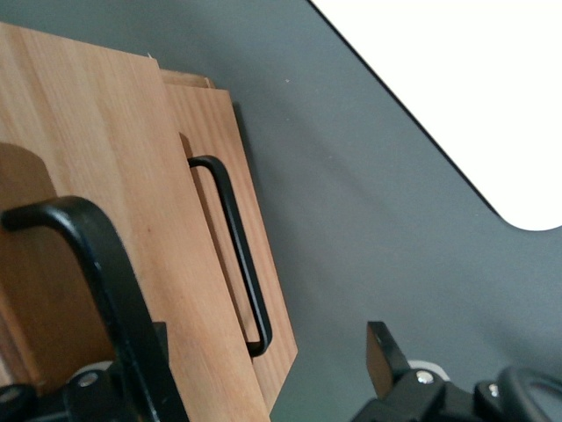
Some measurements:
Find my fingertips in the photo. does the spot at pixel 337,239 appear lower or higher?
higher

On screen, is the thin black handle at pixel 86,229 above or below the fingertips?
above

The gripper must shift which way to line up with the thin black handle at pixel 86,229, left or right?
left

